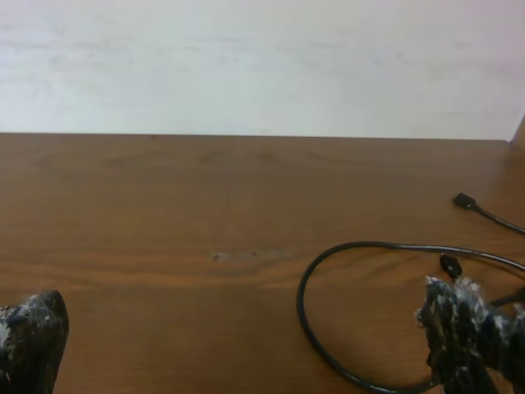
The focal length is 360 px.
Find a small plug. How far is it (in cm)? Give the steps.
Location: (451, 266)
Edges: (441, 255), (459, 275)
Size in the image = sqrt((459 - 441)^2 + (275 - 255)^2) = 27 px
Physical size: about 2.5 cm
Depth = focal length * physical size / size in the image = 360 * 2.5 / 27 = 33.3 cm
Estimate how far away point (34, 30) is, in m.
0.52
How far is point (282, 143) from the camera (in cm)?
59.6
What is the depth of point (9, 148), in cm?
53.6
